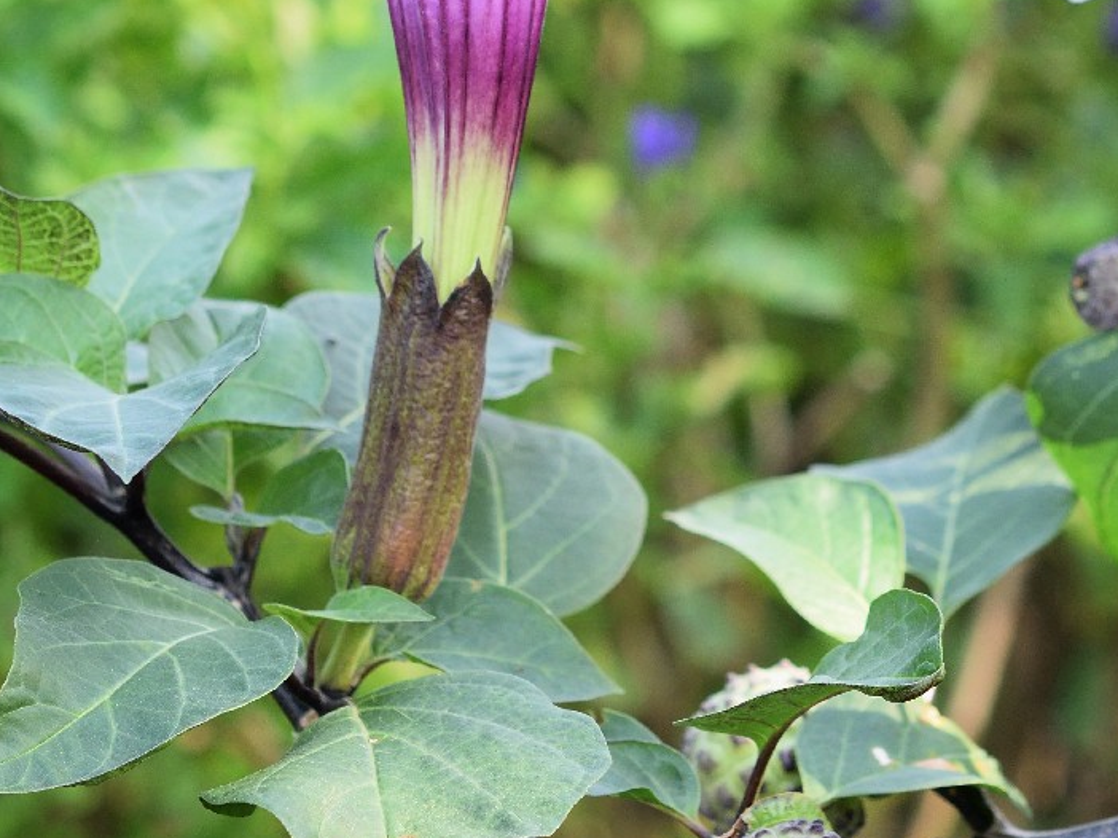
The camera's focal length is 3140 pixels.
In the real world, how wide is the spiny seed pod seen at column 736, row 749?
29 mm wide.

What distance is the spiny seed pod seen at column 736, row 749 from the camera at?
It's roughly 516 mm from the lens.

